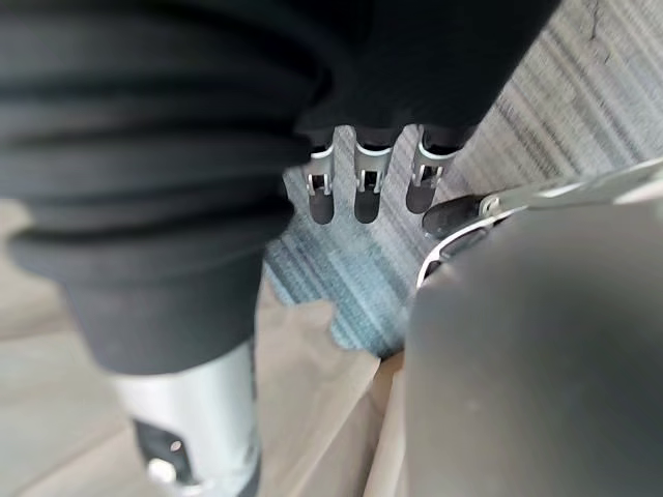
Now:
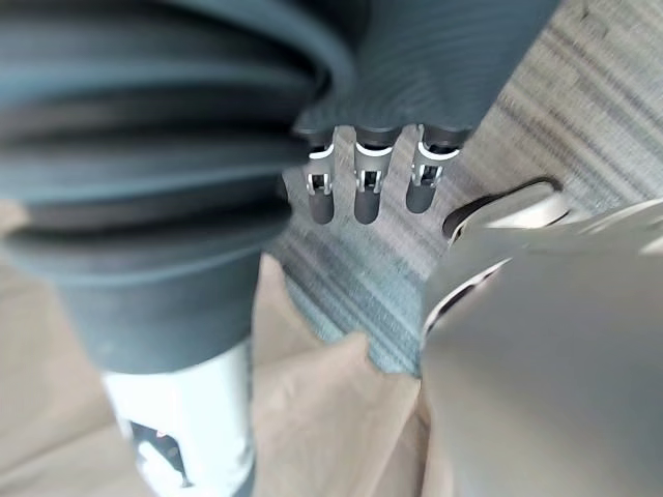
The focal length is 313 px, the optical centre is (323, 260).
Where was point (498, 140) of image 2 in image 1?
[491, 142]
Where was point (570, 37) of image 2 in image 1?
[574, 55]
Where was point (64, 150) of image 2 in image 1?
on the gripper
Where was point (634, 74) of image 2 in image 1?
[624, 104]
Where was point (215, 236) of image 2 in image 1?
on the gripper
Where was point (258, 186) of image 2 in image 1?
on the gripper
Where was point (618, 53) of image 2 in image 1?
[615, 81]
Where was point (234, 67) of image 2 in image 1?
on the gripper
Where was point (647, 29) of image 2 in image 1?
[645, 64]
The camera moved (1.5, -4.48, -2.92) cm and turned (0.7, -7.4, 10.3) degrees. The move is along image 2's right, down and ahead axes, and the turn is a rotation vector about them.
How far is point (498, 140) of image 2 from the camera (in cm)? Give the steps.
In image 1: (491, 142)
Lens distortion: small
With the camera's turn undone = (491, 142) rotated by (-0.7, 7.4, -10.3) degrees = (520, 103)
Shift in y = 103 - 140 = -37 px
Pixels from centre = 103 - 260 = -157 px
Depth = (focal length * move down - pixels from centre * move ahead) / shift = (313 * (-4.48) - (-157) * (-2.92)) / (-37) = (-1402.24 - 458.44) / (-37) = -1860.68 / (-37) = 50.3 cm
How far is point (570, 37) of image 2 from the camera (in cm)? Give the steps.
In image 1: (574, 55)
Lens distortion: small
With the camera's turn undone = (574, 55) rotated by (-0.7, 7.4, -10.3) degrees = (598, -12)
Shift in y = -12 - 37 = -49 px
Pixels from centre = -12 - 260 = -272 px
Depth = (focal length * move down - pixels from centre * move ahead) / shift = (313 * (-4.48) - (-272) * (-2.92)) / (-49) = (-1402.24 - 794.24) / (-49) = -2196.48 / (-49) = 44.8 cm
